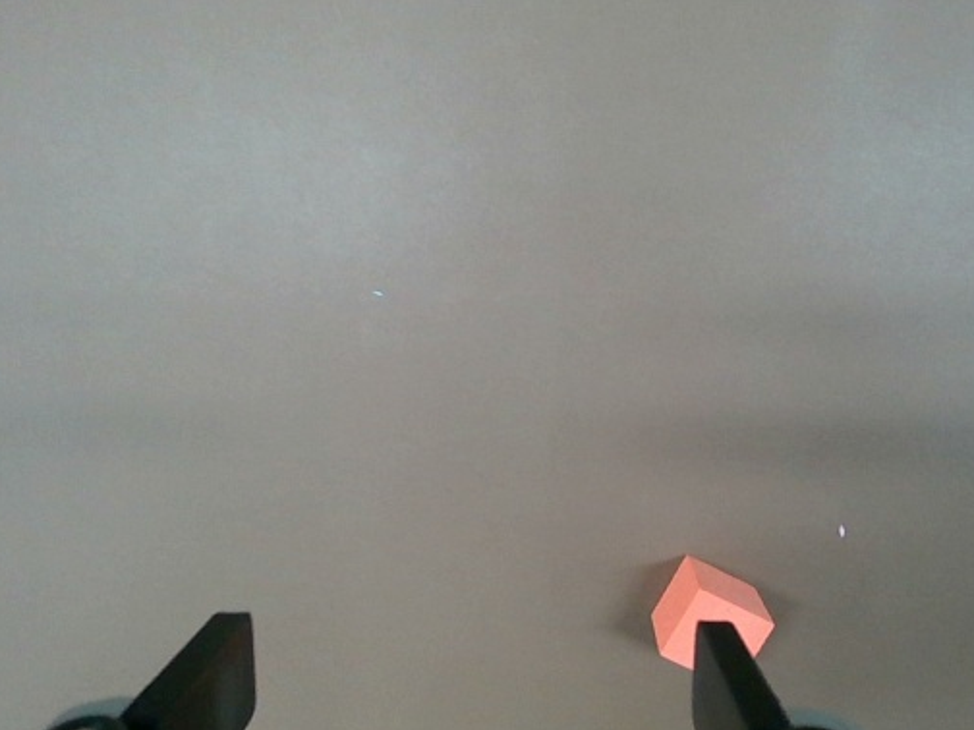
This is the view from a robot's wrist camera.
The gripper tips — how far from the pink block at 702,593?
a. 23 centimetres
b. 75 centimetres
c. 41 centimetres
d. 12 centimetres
c.
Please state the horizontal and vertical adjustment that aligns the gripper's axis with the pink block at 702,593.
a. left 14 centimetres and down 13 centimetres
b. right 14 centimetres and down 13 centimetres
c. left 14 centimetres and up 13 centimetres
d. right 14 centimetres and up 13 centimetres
b.
